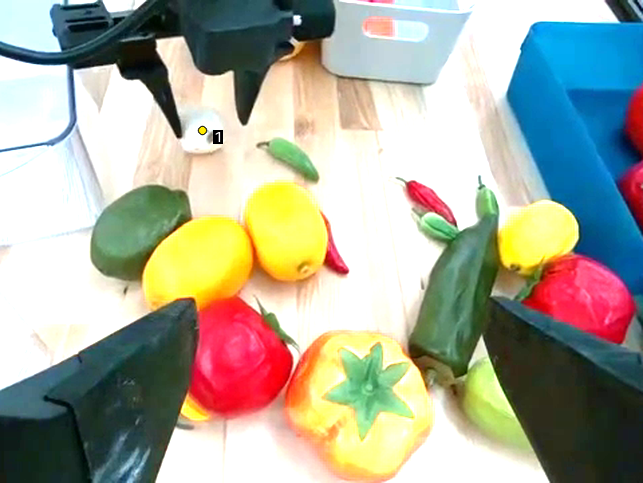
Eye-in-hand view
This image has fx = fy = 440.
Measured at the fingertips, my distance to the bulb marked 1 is 281 millimeters.
